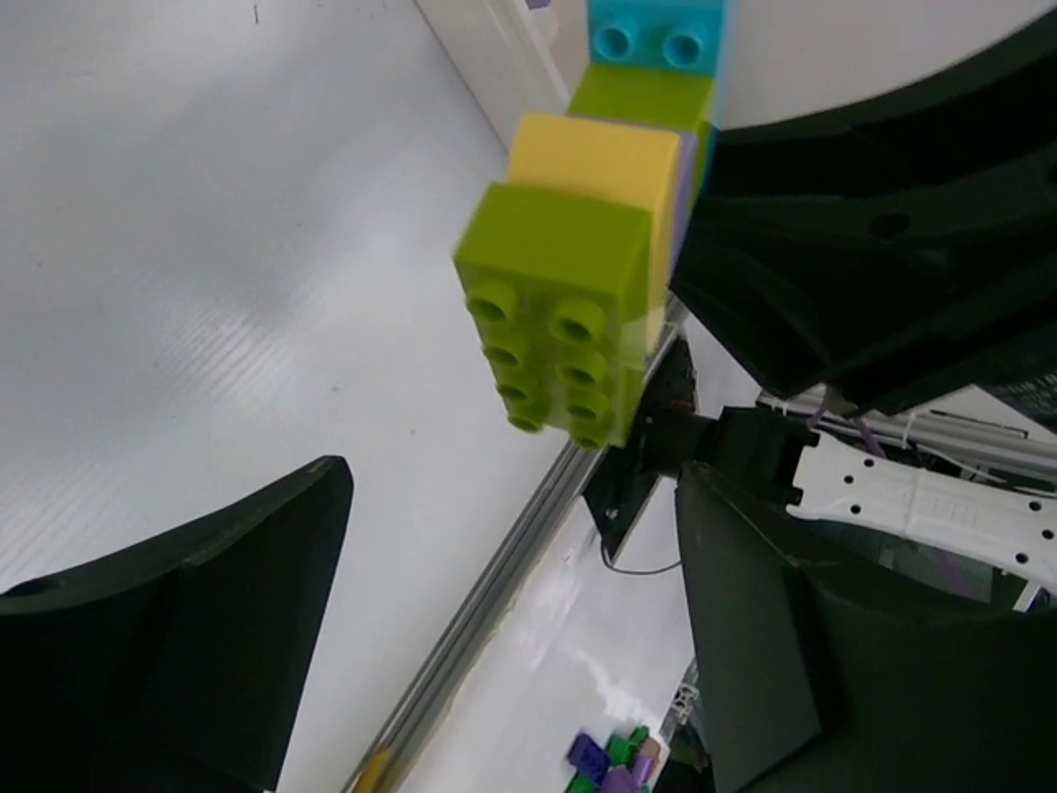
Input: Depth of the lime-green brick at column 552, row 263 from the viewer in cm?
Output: About 11.2 cm.
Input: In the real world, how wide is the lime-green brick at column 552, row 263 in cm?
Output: About 3.5 cm.
